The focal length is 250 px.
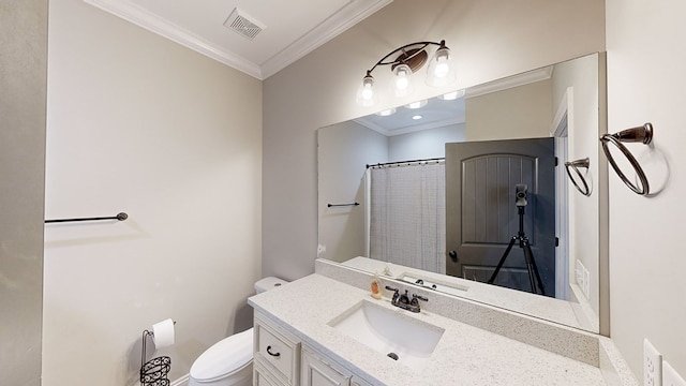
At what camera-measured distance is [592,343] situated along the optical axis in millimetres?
807

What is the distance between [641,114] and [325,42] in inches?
64.2

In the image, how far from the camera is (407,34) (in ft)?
4.26

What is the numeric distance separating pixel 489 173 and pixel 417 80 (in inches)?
22.8

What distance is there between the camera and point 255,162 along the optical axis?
217 centimetres

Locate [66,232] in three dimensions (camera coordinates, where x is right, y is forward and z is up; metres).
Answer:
(-1.44, 1.29, -0.20)

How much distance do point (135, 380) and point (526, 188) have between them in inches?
94.1

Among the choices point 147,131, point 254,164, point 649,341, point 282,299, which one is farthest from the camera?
point 254,164

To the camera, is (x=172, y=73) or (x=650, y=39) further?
(x=172, y=73)

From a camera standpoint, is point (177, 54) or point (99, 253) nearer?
point (99, 253)

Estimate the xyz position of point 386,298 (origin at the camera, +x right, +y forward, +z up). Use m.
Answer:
(0.23, 1.29, -0.55)

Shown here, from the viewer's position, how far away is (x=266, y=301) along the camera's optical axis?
1.24 metres

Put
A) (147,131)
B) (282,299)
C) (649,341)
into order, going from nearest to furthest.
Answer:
(649,341), (282,299), (147,131)

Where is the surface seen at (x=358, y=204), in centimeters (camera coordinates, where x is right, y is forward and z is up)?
(10, 161, -7)

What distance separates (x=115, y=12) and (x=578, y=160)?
2.41 meters

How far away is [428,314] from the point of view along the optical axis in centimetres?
113

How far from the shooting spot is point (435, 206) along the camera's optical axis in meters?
1.29

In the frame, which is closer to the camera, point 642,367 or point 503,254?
point 642,367

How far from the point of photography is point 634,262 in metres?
0.63

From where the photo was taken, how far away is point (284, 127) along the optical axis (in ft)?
6.62

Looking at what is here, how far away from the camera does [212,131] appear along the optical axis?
1882 millimetres

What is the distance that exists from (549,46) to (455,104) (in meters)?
0.37

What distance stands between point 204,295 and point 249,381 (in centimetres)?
68
